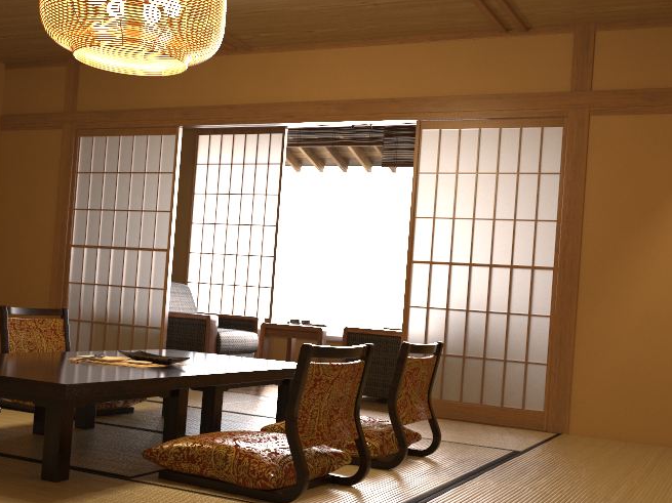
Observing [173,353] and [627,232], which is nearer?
[173,353]

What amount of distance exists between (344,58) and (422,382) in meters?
3.00

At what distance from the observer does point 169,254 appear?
682 centimetres

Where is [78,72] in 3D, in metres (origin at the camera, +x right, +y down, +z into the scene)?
(-2.06, -1.44, 7.31)

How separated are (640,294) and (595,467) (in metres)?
1.45

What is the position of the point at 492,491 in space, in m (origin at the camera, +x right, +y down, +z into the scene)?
(0.61, 0.94, 3.53)

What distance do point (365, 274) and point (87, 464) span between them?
11.2 meters

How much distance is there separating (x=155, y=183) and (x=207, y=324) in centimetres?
392

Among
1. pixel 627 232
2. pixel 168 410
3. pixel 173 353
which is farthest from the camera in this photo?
pixel 627 232

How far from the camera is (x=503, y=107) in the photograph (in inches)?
229

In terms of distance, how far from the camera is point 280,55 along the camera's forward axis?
257 inches

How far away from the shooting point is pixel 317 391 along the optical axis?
10.3 ft

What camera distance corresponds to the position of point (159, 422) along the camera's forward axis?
4699mm

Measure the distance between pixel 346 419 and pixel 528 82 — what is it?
10.4 ft

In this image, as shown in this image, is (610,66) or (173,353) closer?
(173,353)

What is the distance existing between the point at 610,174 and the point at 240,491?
337 centimetres

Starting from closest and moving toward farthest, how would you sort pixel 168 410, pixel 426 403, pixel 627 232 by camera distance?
pixel 168 410 → pixel 426 403 → pixel 627 232

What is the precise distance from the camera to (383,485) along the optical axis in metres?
3.49

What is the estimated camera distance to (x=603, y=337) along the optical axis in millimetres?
5447

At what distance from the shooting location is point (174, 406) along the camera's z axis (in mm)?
3753

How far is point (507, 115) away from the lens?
5803 mm

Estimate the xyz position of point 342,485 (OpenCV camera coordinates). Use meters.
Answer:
(0.02, 0.89, 3.41)
